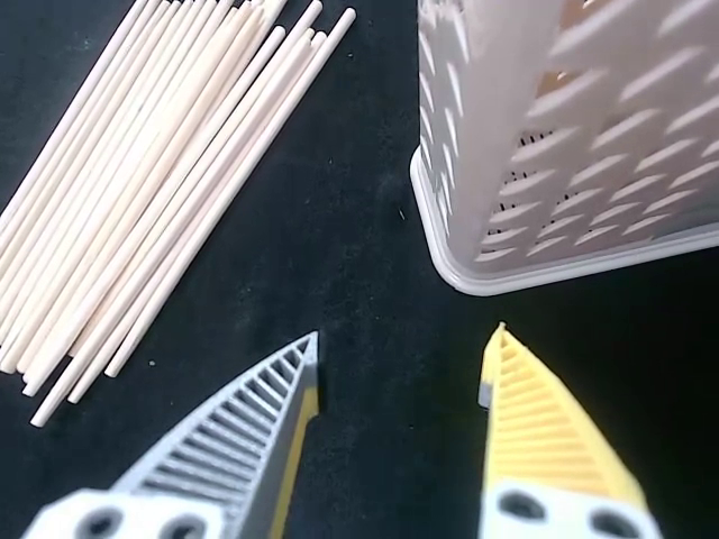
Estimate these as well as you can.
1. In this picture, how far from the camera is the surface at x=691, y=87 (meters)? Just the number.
0.098
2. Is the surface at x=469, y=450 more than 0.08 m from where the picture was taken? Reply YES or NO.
YES
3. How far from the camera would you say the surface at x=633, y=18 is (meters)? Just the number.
0.079
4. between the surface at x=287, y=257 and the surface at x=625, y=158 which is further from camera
surface at x=287, y=257
